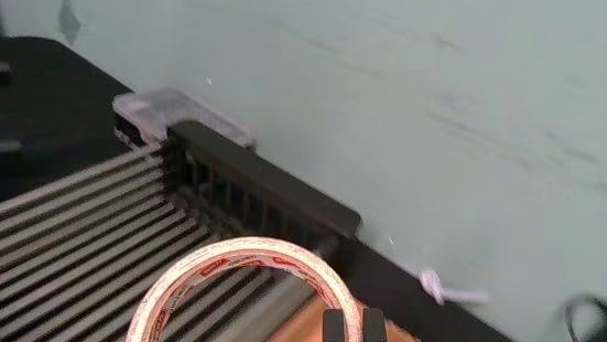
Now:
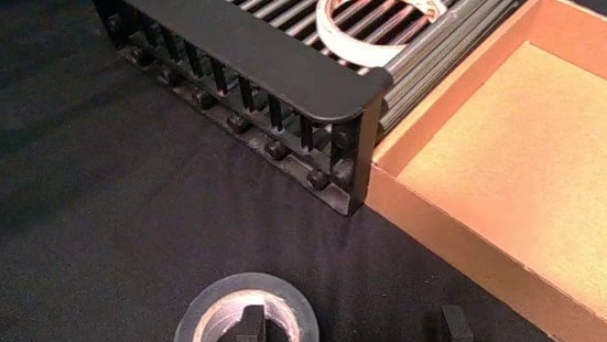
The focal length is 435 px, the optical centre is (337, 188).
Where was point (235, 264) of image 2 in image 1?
out of view
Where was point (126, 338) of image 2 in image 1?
out of view
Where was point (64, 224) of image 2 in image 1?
out of view
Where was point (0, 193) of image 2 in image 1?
out of view
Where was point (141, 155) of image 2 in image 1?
out of view
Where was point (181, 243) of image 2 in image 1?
out of view
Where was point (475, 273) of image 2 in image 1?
out of view
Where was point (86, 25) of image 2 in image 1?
out of view
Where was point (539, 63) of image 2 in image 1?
out of view
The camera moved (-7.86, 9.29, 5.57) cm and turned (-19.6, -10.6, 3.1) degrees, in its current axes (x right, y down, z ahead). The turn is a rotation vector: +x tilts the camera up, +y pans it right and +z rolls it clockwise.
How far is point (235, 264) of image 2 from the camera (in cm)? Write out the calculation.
Same point in image 1: out of view, so can't triangulate
Depth by eye ≈ 22.1 cm
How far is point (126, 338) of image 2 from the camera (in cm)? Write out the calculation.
Same point in image 1: out of view, so can't triangulate
Depth by eye ≈ 19.8 cm
